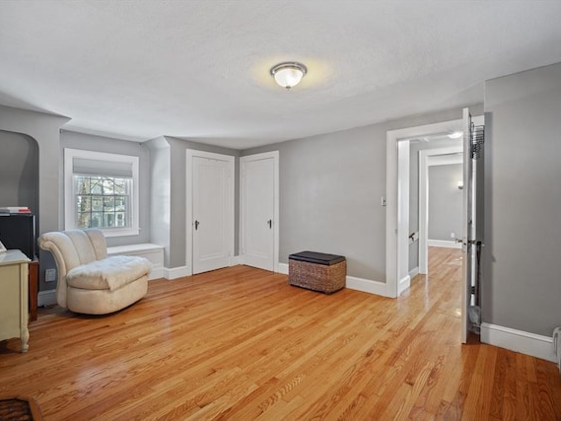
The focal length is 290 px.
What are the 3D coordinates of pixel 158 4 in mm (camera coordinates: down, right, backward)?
(-1133, -674, -1575)

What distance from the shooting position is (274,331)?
2.85 metres

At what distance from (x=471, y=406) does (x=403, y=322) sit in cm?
127

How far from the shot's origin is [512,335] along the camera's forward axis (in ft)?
8.35

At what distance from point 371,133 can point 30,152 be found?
14.4 ft

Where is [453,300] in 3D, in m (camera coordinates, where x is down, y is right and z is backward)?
(1.16, 2.22, -3.84)

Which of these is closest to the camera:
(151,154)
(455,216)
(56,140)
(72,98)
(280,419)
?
(280,419)

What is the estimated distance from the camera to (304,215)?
15.8ft

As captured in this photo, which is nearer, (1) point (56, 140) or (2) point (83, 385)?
(2) point (83, 385)

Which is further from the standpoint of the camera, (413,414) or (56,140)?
(56,140)

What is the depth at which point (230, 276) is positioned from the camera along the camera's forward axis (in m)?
4.90

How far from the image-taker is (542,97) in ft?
7.97

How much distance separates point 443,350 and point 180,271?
12.5 feet

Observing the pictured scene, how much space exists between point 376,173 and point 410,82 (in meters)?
1.51

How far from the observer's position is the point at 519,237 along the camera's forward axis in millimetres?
2531

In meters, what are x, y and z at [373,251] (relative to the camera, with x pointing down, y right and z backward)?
(0.57, 1.27, -4.06)

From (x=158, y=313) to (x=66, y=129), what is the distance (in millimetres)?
2967

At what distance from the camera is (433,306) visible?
3.62 meters

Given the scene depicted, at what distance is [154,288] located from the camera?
4223mm

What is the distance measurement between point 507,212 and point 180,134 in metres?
4.16

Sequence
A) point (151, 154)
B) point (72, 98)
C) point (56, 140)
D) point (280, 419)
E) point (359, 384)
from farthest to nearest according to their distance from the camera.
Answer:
point (151, 154)
point (56, 140)
point (72, 98)
point (359, 384)
point (280, 419)

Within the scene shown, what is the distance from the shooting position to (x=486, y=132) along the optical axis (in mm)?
2663
